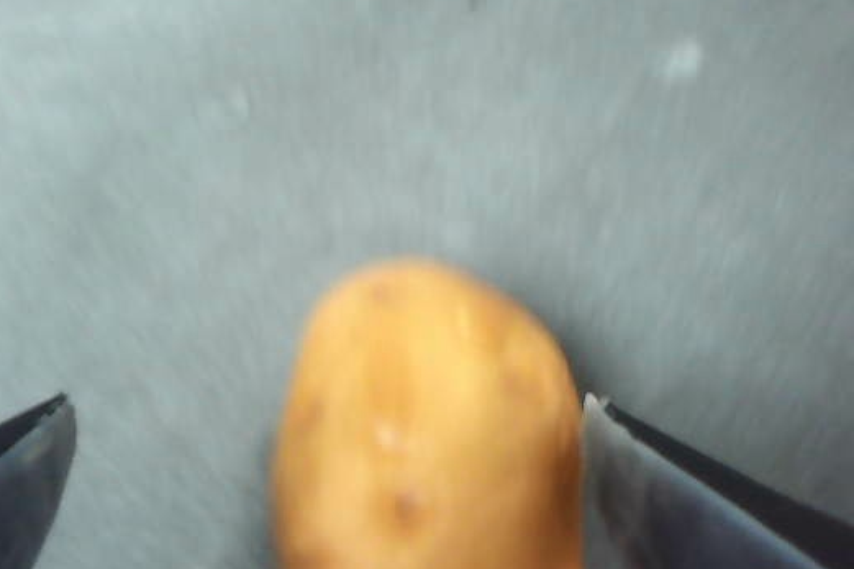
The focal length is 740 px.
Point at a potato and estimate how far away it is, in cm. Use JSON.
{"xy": [425, 474], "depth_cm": 12.7}
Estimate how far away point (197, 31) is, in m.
0.29
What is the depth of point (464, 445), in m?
0.13
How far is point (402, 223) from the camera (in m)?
0.23
